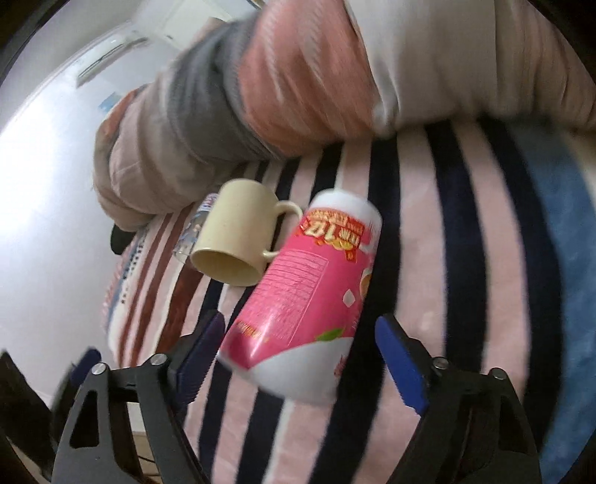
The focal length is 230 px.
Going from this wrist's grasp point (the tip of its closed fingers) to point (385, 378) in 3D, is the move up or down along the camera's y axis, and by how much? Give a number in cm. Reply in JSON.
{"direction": "down", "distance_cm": 4.3}

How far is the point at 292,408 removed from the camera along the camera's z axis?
0.148 metres

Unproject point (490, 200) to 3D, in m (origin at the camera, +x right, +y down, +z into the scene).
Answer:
(0.147, -0.041, 0.125)

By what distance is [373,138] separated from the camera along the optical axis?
0.735ft

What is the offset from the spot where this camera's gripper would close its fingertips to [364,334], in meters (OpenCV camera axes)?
(0.045, 0.019, 0.017)

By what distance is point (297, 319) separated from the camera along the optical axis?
0.107 m

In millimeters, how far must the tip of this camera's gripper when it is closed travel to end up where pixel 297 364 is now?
35

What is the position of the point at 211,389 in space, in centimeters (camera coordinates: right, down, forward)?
(-9.2, 14.6, 20.2)

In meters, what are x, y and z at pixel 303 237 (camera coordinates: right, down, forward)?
(0.003, -0.009, 0.133)

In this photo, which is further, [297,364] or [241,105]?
[241,105]

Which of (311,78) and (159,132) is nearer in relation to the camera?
(311,78)

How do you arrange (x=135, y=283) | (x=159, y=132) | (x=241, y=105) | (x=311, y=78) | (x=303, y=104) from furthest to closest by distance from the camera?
(x=135, y=283) → (x=159, y=132) → (x=241, y=105) → (x=303, y=104) → (x=311, y=78)

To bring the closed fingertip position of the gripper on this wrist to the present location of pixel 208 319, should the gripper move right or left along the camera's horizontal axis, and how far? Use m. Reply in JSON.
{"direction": "left", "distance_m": 0.043}

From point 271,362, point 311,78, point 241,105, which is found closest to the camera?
point 271,362

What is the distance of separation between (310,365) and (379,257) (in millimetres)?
101

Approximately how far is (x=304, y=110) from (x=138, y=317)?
1.701 ft

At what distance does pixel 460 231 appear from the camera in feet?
0.439

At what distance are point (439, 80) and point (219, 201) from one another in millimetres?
236

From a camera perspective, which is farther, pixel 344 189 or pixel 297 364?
pixel 344 189

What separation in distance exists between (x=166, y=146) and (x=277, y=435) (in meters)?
0.386

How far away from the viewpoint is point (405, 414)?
103mm

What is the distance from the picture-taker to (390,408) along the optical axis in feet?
0.363

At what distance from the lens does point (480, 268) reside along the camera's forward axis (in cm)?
11.5

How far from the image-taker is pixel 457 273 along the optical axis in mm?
125

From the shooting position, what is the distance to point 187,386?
67 millimetres

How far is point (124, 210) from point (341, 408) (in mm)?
762

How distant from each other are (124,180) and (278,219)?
0.293 meters
